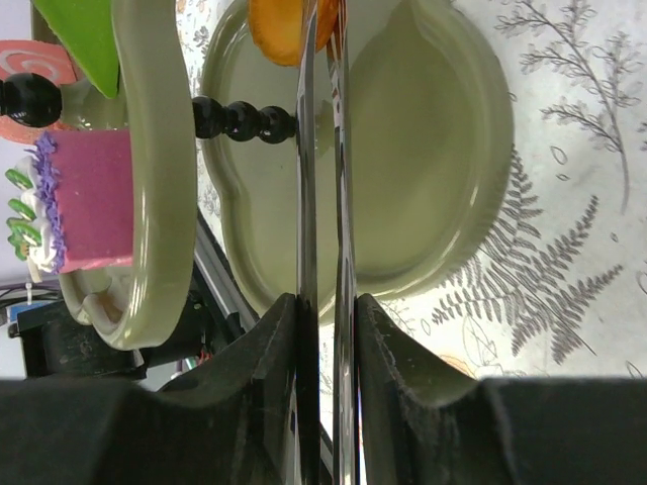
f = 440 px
From the point at (x=423, y=59), how far is the green stand @ (x=433, y=152)? (in centimeters) A rough figure will do. Tell me briefly. -> About 5 cm.
How far do you reckon the point at (x=205, y=26) is from the point at (x=632, y=257)? (in centimeters) A rough figure will do. Tell me briefly. -> Around 39 cm, point to point.
what depth is the green stand @ (x=433, y=152) at
(in centimeters) A rough figure will do. Tell me briefly. -> 22 cm, roughly.
Quick sanity check: the point at (x=153, y=286) more than 21 cm out from the camera? (yes/no) -> no
the depth at the point at (x=205, y=26)? (in centimeters) A rough figure will do. Tell me briefly. -> Approximately 40 cm.
